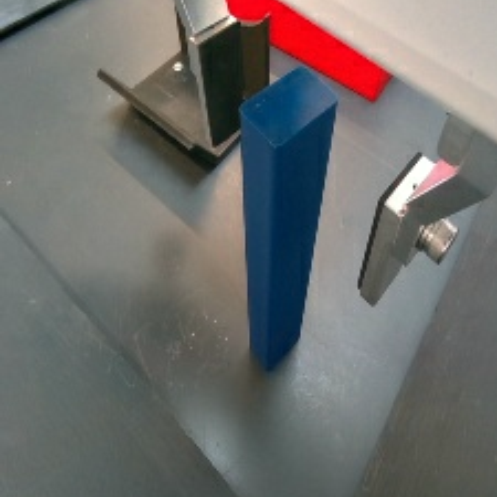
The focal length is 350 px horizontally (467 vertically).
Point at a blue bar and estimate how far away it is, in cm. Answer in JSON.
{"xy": [288, 129], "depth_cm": 11.6}
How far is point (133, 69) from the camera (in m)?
0.38
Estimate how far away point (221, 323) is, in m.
0.25
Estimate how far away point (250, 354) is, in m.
0.24
